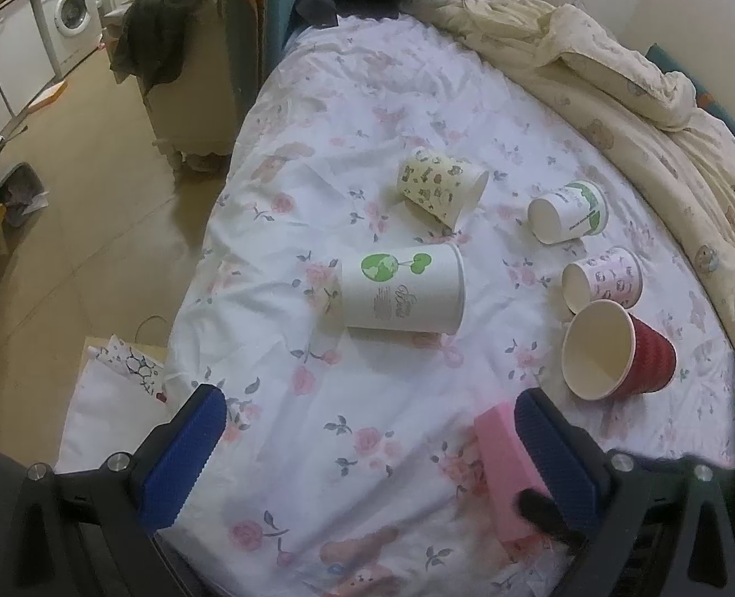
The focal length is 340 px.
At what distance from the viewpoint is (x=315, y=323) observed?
9.42 inches

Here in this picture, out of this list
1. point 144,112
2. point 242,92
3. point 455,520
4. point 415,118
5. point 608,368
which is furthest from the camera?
point 144,112

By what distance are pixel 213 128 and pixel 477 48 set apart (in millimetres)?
654

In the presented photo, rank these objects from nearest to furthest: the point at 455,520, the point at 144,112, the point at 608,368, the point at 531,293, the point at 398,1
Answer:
the point at 455,520, the point at 608,368, the point at 531,293, the point at 398,1, the point at 144,112

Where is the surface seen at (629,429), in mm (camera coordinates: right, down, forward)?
(259, 132, 246)

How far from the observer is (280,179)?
27.7 cm

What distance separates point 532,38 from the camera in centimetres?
46.5

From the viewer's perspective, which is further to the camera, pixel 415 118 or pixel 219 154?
pixel 219 154

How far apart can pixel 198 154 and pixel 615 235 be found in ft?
3.28

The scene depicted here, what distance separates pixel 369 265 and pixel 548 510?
181 mm

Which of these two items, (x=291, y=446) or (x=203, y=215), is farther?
(x=203, y=215)

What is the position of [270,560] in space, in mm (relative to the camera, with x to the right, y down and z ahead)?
(-58, 158, 155)

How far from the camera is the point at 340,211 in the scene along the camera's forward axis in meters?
0.30

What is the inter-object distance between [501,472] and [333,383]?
129 millimetres

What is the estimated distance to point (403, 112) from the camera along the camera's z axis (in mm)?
401

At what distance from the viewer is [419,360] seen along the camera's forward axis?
253 millimetres

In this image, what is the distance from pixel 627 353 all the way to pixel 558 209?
0.16 meters

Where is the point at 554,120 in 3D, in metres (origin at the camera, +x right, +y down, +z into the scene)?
(0.332, -0.315, 0.480)

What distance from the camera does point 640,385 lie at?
0.22 meters

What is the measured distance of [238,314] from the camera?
22.1cm

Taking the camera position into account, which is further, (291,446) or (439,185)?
(439,185)

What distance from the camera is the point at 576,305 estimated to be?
29.5 cm

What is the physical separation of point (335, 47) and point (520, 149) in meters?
0.32
